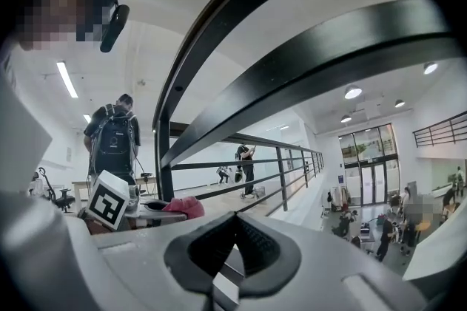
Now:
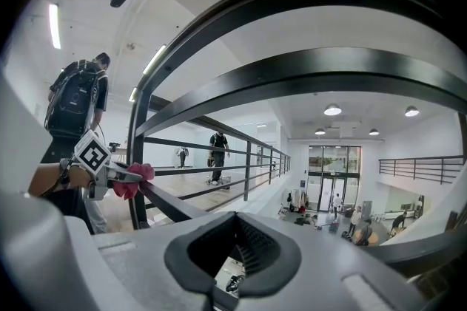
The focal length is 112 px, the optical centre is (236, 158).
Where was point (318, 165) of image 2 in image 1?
[352, 155]
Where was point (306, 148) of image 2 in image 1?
[335, 139]
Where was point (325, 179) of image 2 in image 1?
[363, 169]
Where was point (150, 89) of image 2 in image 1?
[167, 115]
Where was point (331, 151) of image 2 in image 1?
[362, 137]
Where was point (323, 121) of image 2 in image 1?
[346, 106]
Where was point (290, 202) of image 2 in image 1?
[331, 202]
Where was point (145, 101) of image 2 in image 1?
[165, 129]
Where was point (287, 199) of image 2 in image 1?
[327, 199]
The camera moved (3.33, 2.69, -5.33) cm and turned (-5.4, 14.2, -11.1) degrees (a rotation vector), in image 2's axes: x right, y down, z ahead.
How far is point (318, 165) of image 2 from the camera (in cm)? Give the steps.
Same point in image 1: (352, 155)
Lens distortion: too large to triangulate
Depth by eye ≈ 591.4 cm
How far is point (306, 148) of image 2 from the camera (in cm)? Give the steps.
Same point in image 1: (335, 139)
Lens distortion: too large to triangulate
Depth by eye ≈ 615.1 cm
